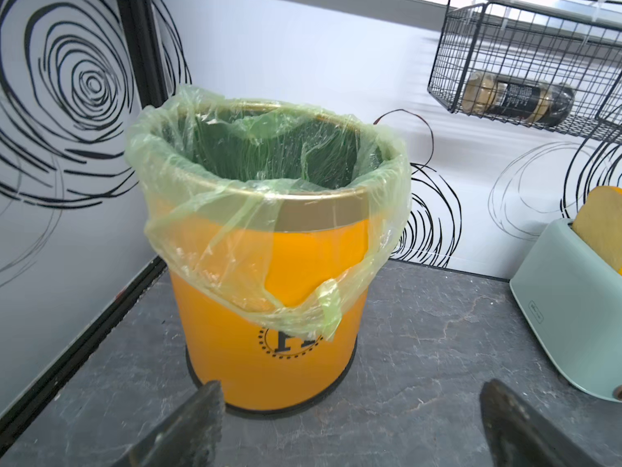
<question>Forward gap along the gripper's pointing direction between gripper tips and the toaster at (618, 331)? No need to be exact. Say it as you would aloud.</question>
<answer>eight inches</answer>
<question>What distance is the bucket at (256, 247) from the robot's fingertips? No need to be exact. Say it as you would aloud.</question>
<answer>four inches</answer>
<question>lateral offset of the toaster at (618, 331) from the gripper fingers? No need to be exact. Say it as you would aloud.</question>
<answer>thirteen inches right</answer>
